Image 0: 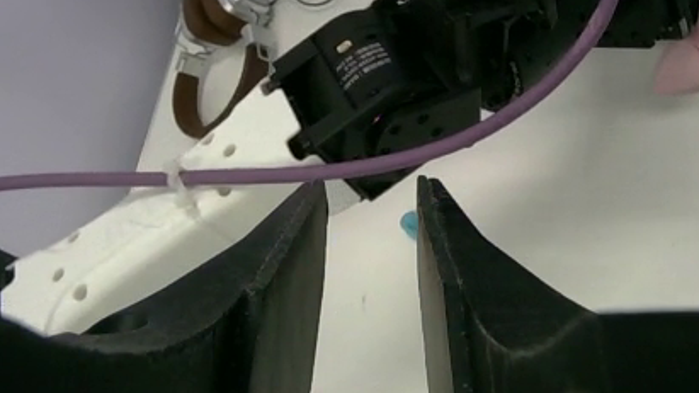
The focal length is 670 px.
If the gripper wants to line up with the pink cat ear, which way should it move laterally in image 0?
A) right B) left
A)
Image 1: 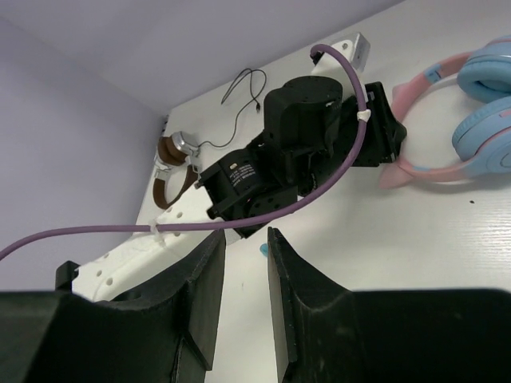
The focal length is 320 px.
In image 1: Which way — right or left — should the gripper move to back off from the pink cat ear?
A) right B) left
B)
